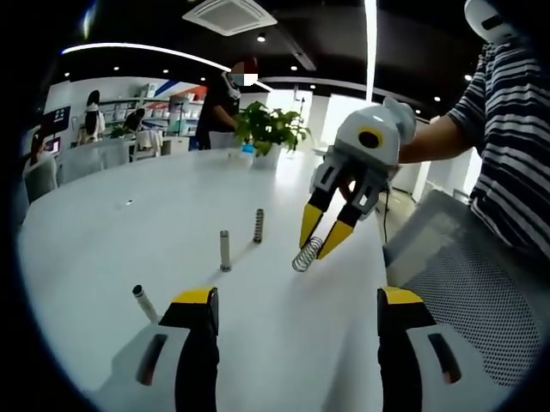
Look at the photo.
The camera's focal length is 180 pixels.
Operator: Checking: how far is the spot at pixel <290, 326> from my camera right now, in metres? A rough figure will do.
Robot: 0.17 m or so.
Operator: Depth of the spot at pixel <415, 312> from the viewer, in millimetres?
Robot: I'd estimate 65 mm.
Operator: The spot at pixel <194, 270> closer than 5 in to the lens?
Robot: No
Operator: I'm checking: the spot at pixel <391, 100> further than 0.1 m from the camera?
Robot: Yes
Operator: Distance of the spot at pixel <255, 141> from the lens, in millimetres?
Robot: I'd say 775 mm.
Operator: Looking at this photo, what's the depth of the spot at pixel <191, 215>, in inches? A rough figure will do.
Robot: Its depth is about 13 in.
